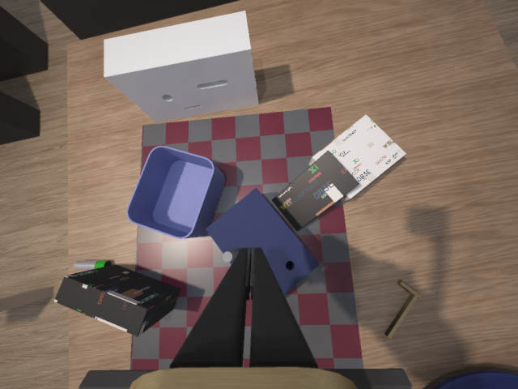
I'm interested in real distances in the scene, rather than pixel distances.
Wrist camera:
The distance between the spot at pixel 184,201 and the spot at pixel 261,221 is 14 cm.
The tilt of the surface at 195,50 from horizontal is 0 degrees.
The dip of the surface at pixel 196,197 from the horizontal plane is 0 degrees.
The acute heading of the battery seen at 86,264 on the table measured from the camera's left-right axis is 1 degree.
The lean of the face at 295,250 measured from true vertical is 90 degrees.
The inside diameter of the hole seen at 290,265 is 1 cm.
